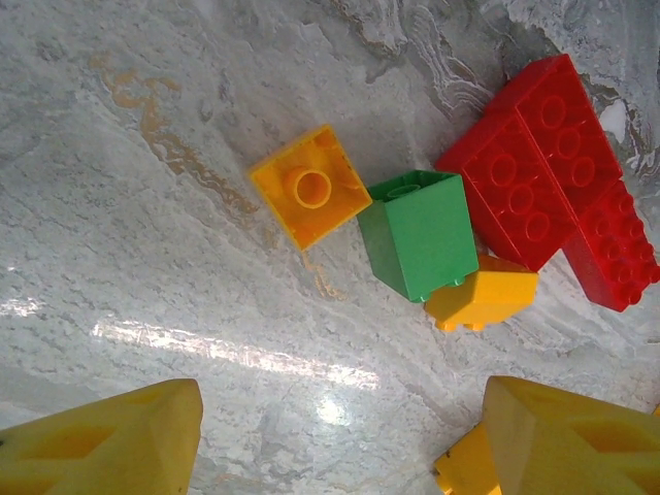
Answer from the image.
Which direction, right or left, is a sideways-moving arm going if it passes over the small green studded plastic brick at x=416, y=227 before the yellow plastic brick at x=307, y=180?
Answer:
Left
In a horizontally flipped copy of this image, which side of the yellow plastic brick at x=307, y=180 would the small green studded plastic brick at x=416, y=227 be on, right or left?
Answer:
Left
